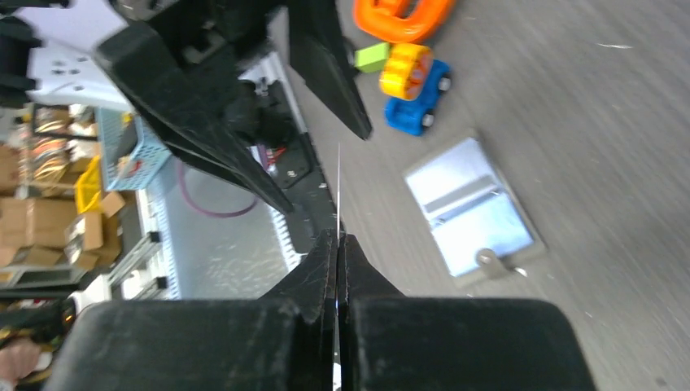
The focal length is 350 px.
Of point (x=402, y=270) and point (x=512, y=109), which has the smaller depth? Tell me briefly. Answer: Point (x=512, y=109).
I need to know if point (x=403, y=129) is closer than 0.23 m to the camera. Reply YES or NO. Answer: NO
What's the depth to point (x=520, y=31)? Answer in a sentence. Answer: That's 0.397 m.
